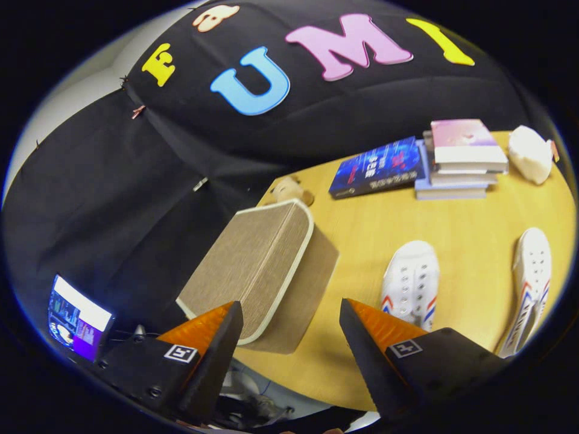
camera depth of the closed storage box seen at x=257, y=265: 0.257 m
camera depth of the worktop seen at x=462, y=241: 0.244 m
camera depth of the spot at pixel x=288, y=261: 0.286 m
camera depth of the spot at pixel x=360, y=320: 0.100 m
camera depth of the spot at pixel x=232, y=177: 1.113 m
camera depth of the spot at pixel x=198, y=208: 1.091 m
